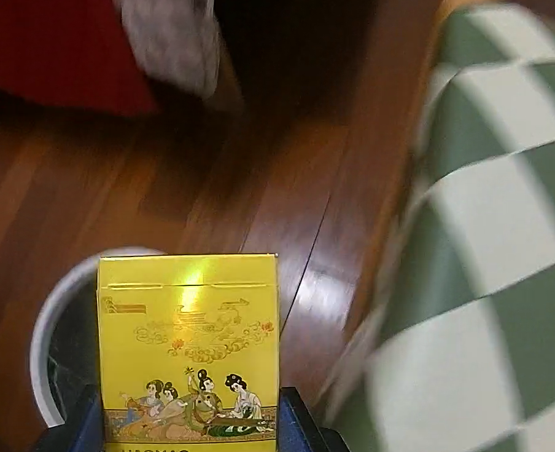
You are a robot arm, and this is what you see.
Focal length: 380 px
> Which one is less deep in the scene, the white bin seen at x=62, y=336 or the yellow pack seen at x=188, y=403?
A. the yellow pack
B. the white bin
A
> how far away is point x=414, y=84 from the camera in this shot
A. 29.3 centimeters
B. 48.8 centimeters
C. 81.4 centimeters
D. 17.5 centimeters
C
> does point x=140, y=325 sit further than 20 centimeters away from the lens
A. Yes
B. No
B
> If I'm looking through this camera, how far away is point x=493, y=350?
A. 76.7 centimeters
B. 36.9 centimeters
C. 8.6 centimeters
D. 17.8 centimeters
D
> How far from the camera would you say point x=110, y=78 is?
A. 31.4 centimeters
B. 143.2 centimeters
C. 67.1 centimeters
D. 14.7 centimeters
C
